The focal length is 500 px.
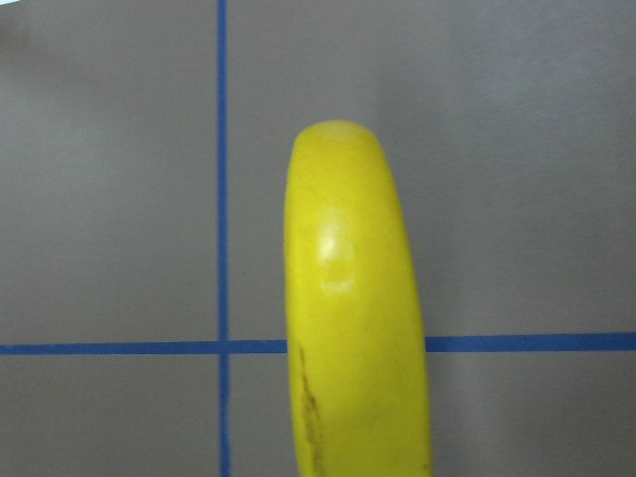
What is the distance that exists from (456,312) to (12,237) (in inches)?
17.99

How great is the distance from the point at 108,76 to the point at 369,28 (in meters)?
0.27

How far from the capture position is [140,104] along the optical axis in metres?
0.47

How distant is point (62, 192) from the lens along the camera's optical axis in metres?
0.50

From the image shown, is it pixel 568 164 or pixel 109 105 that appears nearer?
pixel 568 164

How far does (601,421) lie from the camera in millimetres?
283

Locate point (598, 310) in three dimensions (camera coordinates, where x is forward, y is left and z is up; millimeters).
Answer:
(292, -164, -42)

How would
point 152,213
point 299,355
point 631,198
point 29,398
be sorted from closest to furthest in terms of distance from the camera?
point 299,355
point 631,198
point 152,213
point 29,398

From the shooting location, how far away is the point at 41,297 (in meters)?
0.49

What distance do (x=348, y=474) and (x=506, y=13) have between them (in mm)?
324

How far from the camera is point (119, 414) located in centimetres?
43.1

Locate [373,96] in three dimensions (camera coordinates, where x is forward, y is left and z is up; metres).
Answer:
(0.374, -0.041, 0.106)

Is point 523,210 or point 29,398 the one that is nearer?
point 523,210

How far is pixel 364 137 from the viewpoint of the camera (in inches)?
6.93

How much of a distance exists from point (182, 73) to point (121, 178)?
11.3 cm

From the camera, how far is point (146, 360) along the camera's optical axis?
42.7cm

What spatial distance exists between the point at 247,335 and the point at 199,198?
12.5cm

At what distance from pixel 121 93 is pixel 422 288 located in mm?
349

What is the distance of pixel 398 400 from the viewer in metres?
0.14

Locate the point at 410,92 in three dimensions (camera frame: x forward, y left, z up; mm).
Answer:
(362, -67, 105)

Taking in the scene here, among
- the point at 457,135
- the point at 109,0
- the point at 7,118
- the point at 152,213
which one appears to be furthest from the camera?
the point at 7,118

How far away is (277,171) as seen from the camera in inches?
15.75

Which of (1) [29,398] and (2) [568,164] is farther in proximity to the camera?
(1) [29,398]
